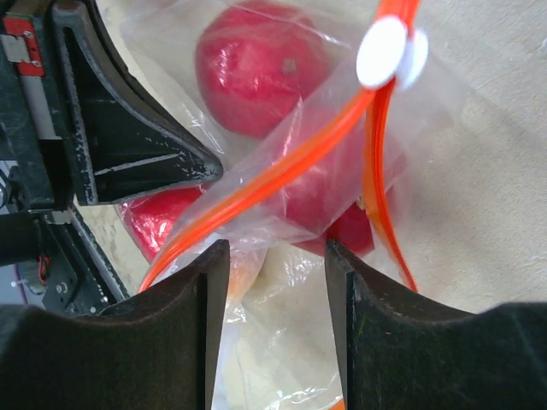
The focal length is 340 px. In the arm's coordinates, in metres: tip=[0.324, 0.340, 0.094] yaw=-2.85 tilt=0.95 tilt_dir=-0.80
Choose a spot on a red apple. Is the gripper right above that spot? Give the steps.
Red apple: at (262, 60)
Spot straight below the gripper: (296, 239)
Offset right in the picture ≈ -0.019 m
Offset up in the picture ≈ 0.089 m
Picture right, in the arm's axes = (cos(yaw), sin(yaw)) = (cos(-2.85), sin(-2.85)) = (-0.958, -0.287)
Picture up, in the arm's axes = (-sin(yaw), cos(yaw)) = (0.287, -0.958)
Move = offset right · picture right + offset up · picture up = -0.019 · (-0.958, -0.287) + 0.089 · (0.287, -0.958) = (0.044, -0.080) m
Target = tip + move = (0.324, 0.340) + (0.044, -0.080) = (0.368, 0.260) m
Distance to move = √(0.044² + (-0.080)²) = 0.091 m
Lined up (within 0.02 m)? 0.091 ≥ 0.02, so no
